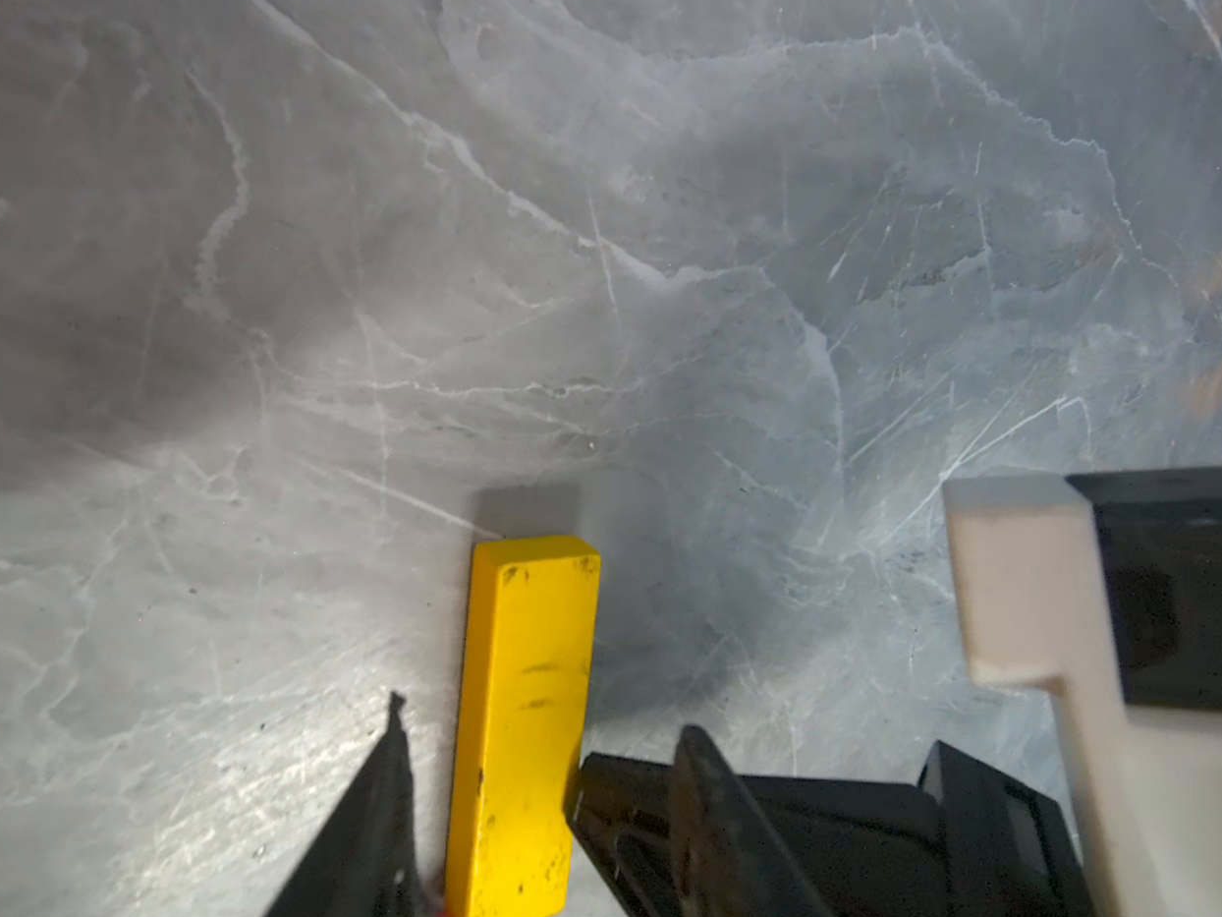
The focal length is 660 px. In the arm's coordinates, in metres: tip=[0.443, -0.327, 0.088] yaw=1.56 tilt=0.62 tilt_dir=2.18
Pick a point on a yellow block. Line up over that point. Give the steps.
Yellow block: at (532, 579)
Going straight down, the gripper lands at: (402, 588)
Offset right in the picture: about 0.027 m
Offset up in the picture: about 0.001 m
Picture right, in the arm's axes = (cos(yaw), sin(yaw)) = (cos(1.56), sin(1.56)) = (0.011, 1.000)
Picture up, in the arm's axes = (-sin(yaw), cos(yaw)) = (-1.000, 0.011)
Move = offset right * picture right + offset up * picture up = 0.027 * (0.011, 1.000) + 0.001 * (-1.000, 0.011) = (-0.001, 0.027) m
Target = tip + move = (0.443, -0.327) + (-0.001, 0.027) = (0.442, -0.300) m
Length of the move = sqrt((-0.001)^2 + 0.027^2) = 0.027 m
Lined up before the move (within 0.02 m)? 0.027 >= 0.02, so no
